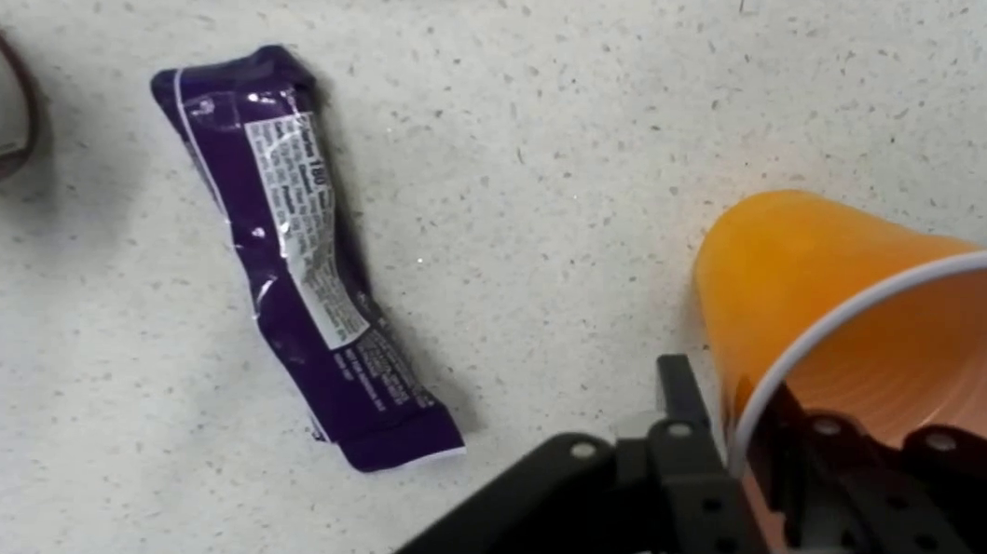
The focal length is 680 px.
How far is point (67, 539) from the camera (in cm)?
27.9
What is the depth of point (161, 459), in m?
0.266
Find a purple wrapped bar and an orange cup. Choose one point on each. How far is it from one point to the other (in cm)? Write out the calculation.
Purple wrapped bar: pixel (280, 251), depth: about 20.0 cm
Orange cup: pixel (783, 270), depth: about 15.5 cm
Offset across the image: about 13.6 cm
Depth offset = 20.0 - 15.5 = 4.5 cm
Total distance = sqrt(offset across the image^2 + depth offset^2) = sqrt(13.6^2 + 4.5^2) = 14.3 cm
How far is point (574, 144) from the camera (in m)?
0.224
